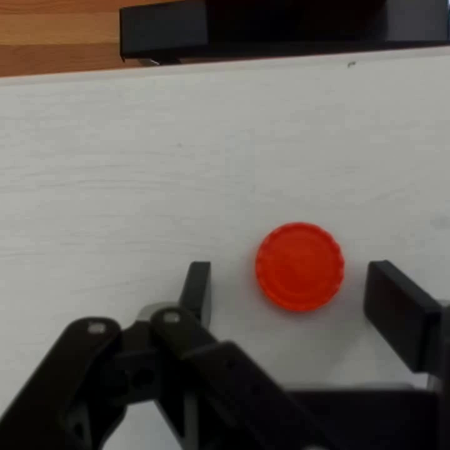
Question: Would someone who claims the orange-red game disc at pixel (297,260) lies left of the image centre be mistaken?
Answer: Yes.

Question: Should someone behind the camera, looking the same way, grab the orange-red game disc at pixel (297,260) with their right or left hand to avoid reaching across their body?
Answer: Right.

